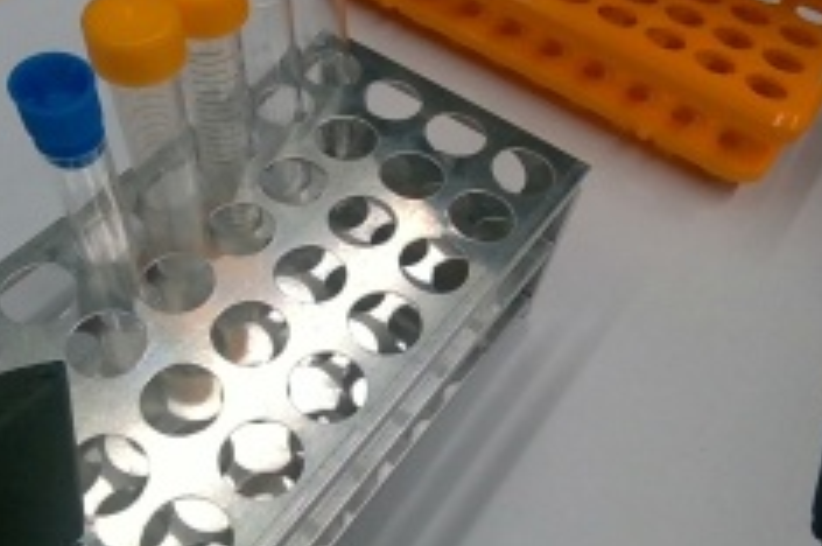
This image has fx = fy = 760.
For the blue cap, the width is 0.6 inches.
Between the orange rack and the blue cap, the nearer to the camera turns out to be the blue cap.
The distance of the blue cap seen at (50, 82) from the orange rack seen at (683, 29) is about 10.6 inches.
